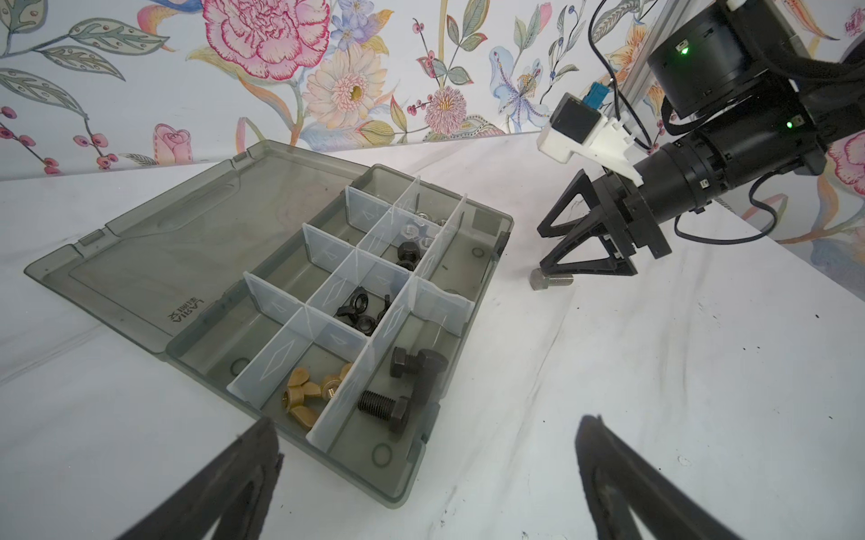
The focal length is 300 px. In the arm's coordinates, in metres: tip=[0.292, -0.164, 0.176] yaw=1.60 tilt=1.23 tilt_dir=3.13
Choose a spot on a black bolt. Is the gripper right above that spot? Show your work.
Black bolt: at (389, 409)
Where the gripper would land: (400, 502)
Offset right in the image ≈ -0.010 m
Offset up in the image ≈ 0.059 m
Image right, in the arm's axes = (cos(yaw), sin(yaw)) = (cos(1.60), sin(1.60)) = (-0.029, 1.000)
Image up, in the arm's axes = (-sin(yaw), cos(yaw)) = (-1.000, -0.029)
Move = offset right × image right + offset up × image up = -0.010 × (-0.029, 1.000) + 0.059 × (-1.000, -0.029) = (-0.059, -0.012) m
Goal = tip + move = (0.292, -0.164) + (-0.059, -0.012) = (0.233, -0.176) m
Distance to move = √((-0.059)² + (-0.012)²) = 0.060 m
Lined up (within 0.02 m)? 0.060 ≥ 0.02, so no
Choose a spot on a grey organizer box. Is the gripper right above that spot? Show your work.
Grey organizer box: at (220, 274)
Where the gripper would land: (400, 502)
Offset right in the image ≈ -0.196 m
Offset up in the image ≈ 0.186 m
Image right, in the arm's axes = (cos(yaw), sin(yaw)) = (cos(1.60), sin(1.60)) = (-0.029, 1.000)
Image up, in the arm's axes = (-sin(yaw), cos(yaw)) = (-1.000, -0.029)
Move = offset right × image right + offset up × image up = -0.196 × (-0.029, 1.000) + 0.186 × (-1.000, -0.029) = (-0.180, -0.201) m
Goal = tip + move = (0.292, -0.164) + (-0.180, -0.201) = (0.112, -0.365) m
Distance to move = √((-0.180)² + (-0.201)²) = 0.270 m
Lined up (within 0.02 m)? 0.270 ≥ 0.02, so no
